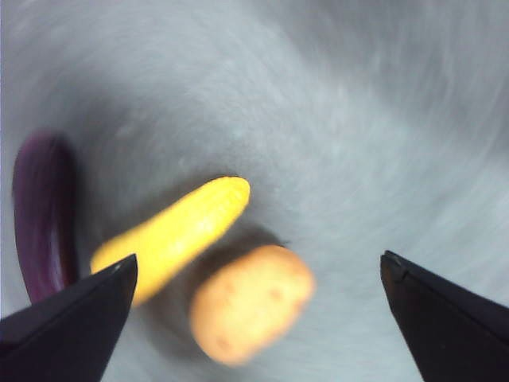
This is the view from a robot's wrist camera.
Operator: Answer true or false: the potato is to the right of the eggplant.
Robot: True.
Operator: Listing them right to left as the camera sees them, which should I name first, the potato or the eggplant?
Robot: The potato.
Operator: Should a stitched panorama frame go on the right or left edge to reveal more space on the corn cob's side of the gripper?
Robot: Left.
